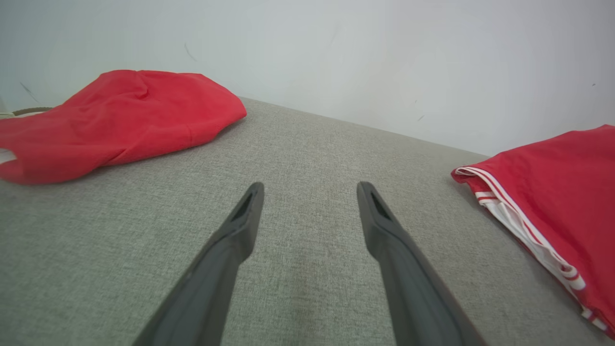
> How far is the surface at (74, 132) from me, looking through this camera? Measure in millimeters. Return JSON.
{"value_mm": 188}
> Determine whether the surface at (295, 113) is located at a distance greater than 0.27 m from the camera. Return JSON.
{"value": true}
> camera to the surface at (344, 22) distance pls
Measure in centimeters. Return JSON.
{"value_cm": 46.7}
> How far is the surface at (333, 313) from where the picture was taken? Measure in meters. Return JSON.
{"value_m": 0.142}
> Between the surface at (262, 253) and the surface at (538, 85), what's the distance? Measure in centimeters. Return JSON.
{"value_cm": 71.2}
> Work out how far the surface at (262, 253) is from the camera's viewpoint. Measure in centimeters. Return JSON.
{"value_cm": 16.2}
